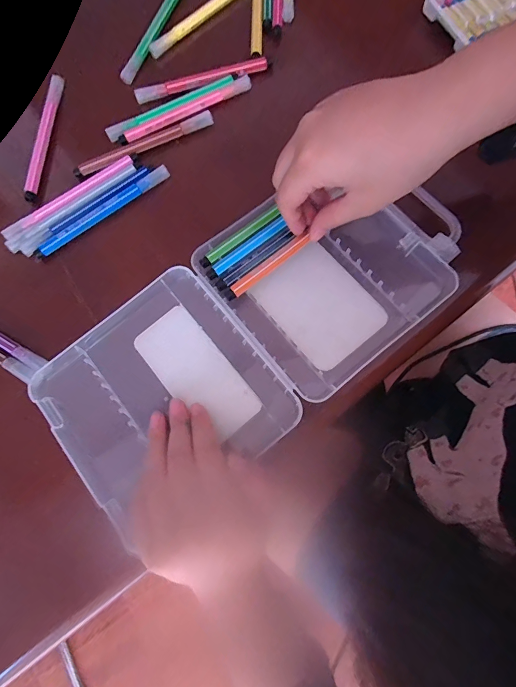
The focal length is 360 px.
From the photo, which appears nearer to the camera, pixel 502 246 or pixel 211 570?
pixel 211 570

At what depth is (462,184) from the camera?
373 millimetres

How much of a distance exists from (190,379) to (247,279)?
91 mm

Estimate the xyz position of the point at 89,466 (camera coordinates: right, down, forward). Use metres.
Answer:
(-0.124, 0.091, 0.266)

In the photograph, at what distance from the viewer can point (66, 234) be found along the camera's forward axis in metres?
0.31

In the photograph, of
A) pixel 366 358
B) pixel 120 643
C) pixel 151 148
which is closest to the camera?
pixel 366 358

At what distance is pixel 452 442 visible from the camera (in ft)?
0.87

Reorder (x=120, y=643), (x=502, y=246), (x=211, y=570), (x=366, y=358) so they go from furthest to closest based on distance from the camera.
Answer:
(x=120, y=643)
(x=502, y=246)
(x=366, y=358)
(x=211, y=570)

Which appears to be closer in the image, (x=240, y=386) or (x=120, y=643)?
(x=240, y=386)

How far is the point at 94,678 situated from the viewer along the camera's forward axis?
829mm

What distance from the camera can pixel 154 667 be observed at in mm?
877

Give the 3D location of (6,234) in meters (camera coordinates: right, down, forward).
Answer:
(-0.216, -0.094, 0.310)

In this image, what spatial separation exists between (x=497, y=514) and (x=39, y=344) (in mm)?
333

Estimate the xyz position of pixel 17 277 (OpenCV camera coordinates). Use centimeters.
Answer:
(-20.8, -5.7, 31.1)

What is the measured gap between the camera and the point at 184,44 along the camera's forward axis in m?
0.37

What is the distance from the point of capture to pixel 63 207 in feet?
1.03

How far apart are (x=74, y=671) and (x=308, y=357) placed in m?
1.04

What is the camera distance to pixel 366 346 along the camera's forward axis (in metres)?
0.28

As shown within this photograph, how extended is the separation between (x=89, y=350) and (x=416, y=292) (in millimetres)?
268

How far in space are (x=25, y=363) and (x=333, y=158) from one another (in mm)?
272

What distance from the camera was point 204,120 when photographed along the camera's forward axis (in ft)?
1.09

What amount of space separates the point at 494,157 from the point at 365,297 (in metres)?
0.13
